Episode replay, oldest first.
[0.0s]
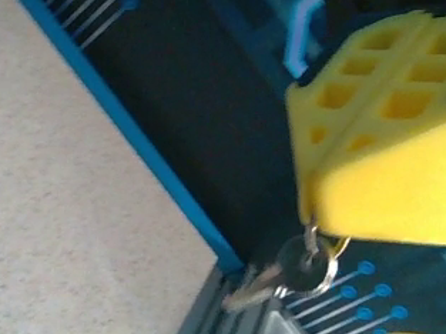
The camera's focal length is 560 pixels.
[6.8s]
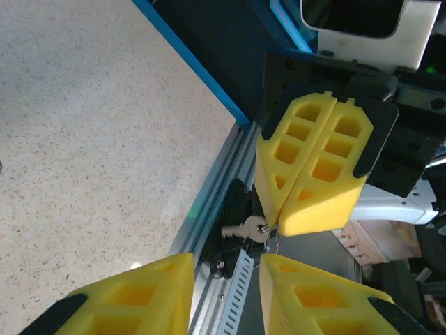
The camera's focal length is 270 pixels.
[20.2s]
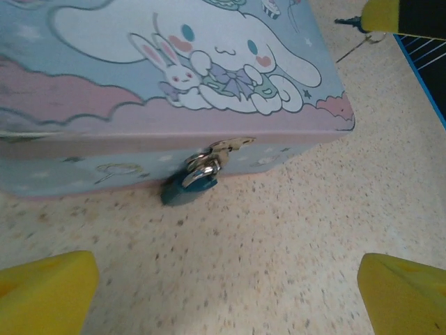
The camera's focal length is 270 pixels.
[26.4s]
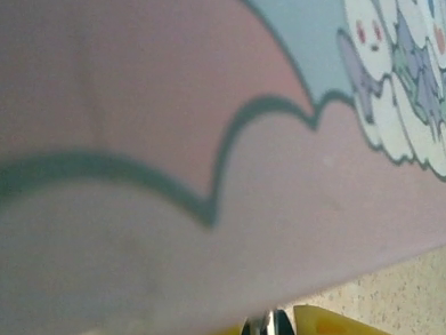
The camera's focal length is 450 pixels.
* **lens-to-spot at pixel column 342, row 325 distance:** 7.7 centimeters
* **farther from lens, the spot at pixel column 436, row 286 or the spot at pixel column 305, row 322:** The spot at pixel column 436, row 286
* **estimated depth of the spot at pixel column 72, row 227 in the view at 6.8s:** 32.8 centimeters
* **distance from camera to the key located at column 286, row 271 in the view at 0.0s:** 13.4 centimeters
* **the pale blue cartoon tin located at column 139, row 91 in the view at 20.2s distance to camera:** 8.7 centimeters
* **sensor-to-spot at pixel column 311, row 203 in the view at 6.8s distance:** 10.9 centimeters
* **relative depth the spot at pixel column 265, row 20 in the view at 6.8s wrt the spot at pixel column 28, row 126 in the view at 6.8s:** 23.2 centimeters
